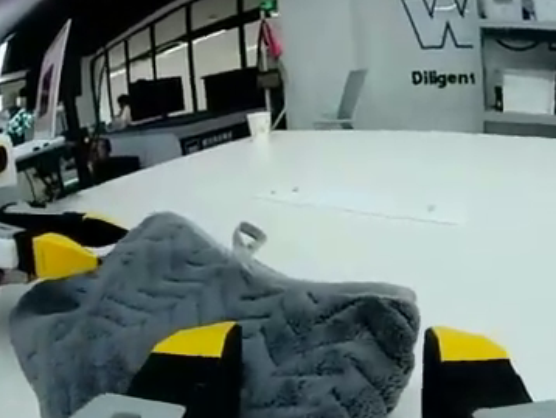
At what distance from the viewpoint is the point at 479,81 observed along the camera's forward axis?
149.2cm

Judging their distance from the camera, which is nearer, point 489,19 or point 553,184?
point 553,184

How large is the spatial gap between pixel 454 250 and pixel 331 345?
7.86 inches

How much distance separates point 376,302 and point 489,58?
2.539m

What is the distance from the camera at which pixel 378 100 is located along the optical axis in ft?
8.256

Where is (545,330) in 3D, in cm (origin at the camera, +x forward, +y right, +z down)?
(14.9, 16.8, 8.5)

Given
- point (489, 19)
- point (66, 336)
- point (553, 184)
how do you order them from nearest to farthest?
point (66, 336)
point (553, 184)
point (489, 19)

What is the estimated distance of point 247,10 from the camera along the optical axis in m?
3.461

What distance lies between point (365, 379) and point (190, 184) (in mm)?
546

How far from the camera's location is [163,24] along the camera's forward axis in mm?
4334

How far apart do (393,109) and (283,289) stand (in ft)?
8.627

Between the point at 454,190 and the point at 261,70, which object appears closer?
the point at 454,190

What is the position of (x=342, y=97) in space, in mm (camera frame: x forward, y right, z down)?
(2337, 475, -840)

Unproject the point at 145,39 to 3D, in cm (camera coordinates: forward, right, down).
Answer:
(467.8, -233.0, -274.6)

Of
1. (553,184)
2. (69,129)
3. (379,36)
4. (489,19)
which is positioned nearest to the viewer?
(553,184)

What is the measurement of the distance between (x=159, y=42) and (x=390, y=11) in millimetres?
3823

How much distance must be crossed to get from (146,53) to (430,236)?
5665 millimetres

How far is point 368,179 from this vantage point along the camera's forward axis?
0.504 meters

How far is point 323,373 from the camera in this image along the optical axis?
11.3 centimetres

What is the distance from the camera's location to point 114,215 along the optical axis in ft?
1.595

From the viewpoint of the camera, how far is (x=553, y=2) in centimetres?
103.0

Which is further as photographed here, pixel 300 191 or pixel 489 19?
pixel 489 19

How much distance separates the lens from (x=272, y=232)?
36.8 cm
